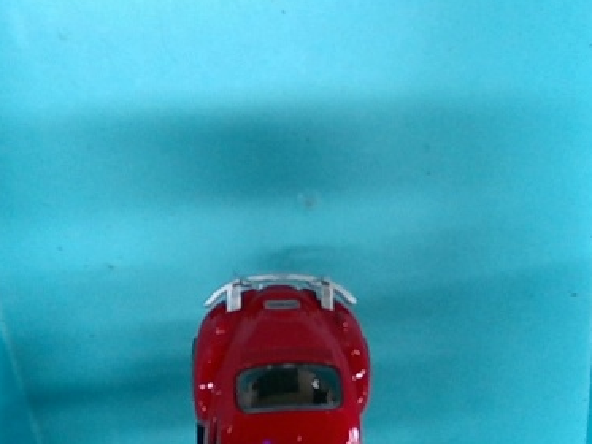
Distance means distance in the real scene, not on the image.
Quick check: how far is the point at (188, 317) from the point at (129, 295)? 2.1 centimetres
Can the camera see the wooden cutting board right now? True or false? false
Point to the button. The camera can't see the button from here.
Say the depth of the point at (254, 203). 20.9 centimetres
